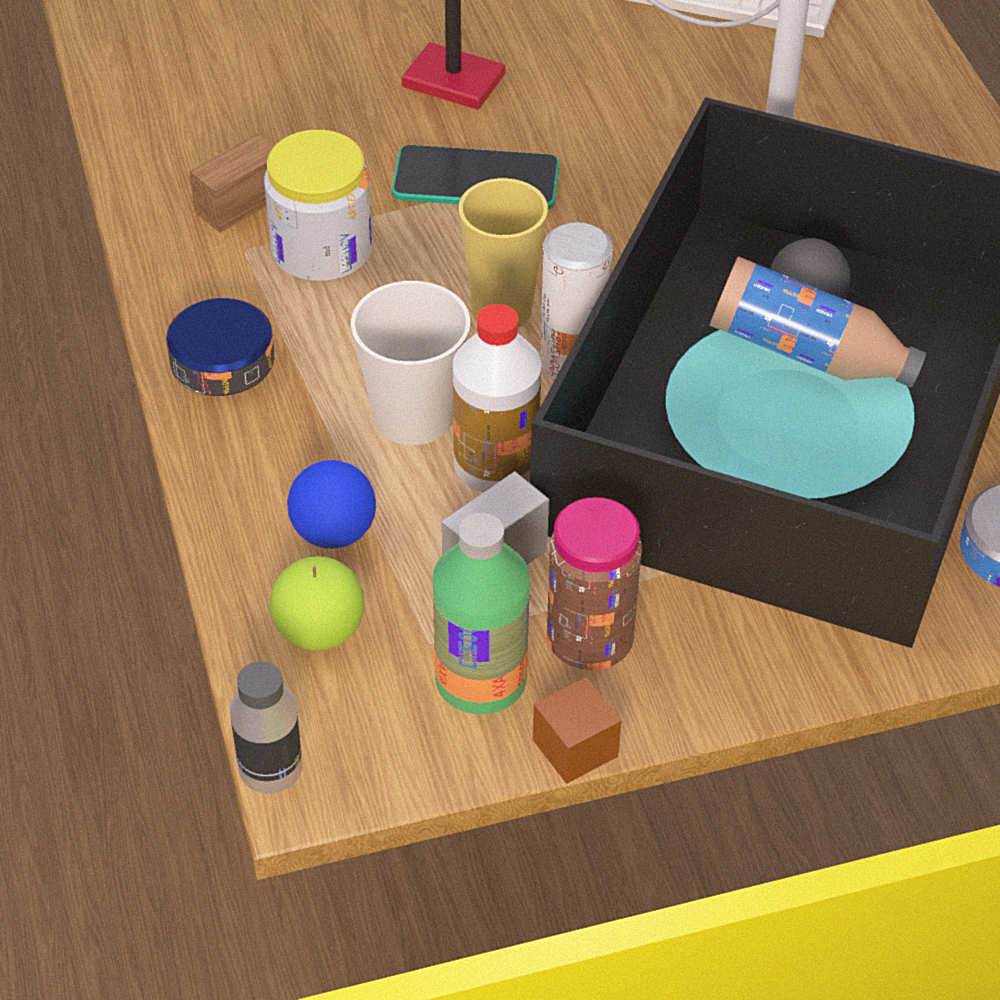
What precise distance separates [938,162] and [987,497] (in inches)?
11.77

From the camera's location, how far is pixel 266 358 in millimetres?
1769

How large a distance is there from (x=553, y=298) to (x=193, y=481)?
1.028 ft

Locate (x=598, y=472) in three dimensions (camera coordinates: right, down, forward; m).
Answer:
(0.071, -0.020, 1.602)

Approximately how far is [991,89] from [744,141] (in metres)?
1.822

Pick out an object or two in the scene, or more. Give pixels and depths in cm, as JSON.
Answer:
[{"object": "ball", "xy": [331, 504], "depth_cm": 162.0}, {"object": "jar", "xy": [593, 583], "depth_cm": 151.3}]

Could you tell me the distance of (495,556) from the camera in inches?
58.02

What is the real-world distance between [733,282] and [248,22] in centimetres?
62.4

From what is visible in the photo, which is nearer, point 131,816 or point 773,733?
point 773,733

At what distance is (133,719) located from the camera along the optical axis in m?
2.716

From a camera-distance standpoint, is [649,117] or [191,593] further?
[649,117]

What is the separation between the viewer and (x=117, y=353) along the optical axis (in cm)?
313.1

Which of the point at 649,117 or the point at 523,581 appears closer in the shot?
the point at 523,581

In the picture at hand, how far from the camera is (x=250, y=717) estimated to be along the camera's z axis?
146.7 cm

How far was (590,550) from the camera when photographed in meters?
1.504

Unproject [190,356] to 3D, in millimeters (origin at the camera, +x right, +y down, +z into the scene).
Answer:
(-246, -114, 1752)

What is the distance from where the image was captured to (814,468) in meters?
1.716

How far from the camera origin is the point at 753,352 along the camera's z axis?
178.9cm
